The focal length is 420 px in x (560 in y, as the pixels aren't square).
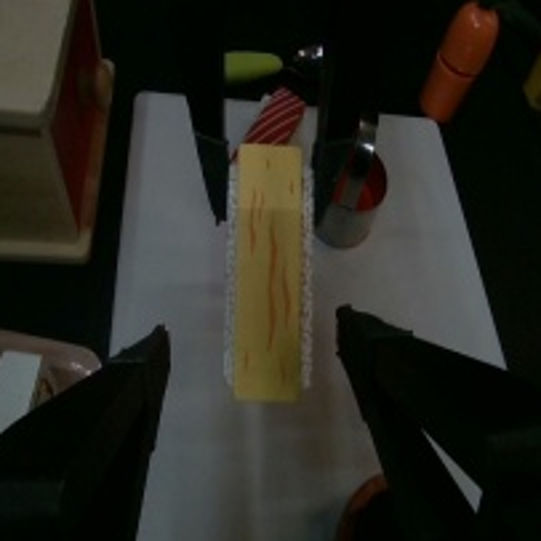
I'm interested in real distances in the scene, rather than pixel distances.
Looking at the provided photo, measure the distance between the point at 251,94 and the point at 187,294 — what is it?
0.554 feet

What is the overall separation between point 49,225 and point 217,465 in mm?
161

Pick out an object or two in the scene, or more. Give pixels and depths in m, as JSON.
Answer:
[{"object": "carrot", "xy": [462, 51], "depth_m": 0.371}]

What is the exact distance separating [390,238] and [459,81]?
13.9 cm

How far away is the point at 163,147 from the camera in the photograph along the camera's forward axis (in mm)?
339

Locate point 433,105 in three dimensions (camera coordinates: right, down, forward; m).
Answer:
(0.155, -0.119, 0.406)

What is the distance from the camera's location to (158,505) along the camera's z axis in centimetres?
24.1

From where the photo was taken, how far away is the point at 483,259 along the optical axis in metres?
0.354

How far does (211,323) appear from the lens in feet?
0.947

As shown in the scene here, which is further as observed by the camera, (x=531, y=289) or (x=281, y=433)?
(x=531, y=289)

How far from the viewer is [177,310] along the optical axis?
0.288m

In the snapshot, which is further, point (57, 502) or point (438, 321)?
point (438, 321)

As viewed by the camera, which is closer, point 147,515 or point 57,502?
point 57,502

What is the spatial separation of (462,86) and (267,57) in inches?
7.07

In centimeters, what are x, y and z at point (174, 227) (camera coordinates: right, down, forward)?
(-7.3, -2.4, 31.2)

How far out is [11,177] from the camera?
0.236 metres

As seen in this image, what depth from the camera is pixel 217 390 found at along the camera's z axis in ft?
0.894

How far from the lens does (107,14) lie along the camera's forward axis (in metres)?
0.390
